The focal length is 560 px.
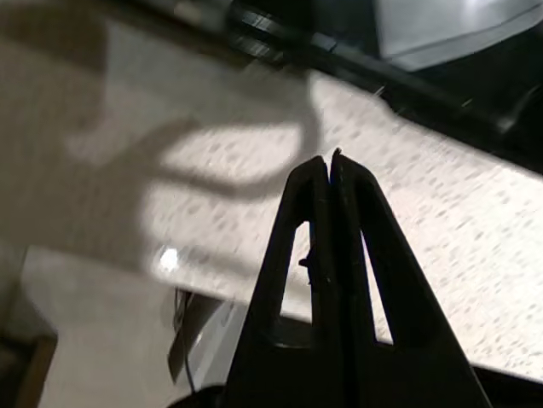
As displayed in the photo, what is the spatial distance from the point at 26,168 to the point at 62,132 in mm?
23

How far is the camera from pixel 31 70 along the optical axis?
0.222 m

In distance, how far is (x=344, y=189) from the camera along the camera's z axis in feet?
0.380

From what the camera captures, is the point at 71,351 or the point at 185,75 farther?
the point at 71,351

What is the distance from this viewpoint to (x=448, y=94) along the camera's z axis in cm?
23.8

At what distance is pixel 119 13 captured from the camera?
216 mm

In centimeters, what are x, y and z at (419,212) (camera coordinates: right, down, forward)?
(7.4, 0.4, 27.5)

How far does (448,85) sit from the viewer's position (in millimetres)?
236

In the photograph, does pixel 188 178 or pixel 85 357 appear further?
pixel 85 357

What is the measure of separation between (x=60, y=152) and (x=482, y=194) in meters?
0.200

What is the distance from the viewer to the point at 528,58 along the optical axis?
0.760 feet

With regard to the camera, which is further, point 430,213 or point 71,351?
point 71,351

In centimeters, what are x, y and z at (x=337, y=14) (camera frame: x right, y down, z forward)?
(2.6, -7.5, 22.0)

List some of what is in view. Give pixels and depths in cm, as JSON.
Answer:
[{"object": "speckled counter", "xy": [504, 248], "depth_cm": 29.2}]

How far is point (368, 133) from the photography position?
0.829ft

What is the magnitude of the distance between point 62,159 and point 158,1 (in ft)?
0.277

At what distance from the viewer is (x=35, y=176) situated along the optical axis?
0.793 feet

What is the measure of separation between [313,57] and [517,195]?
13.2cm
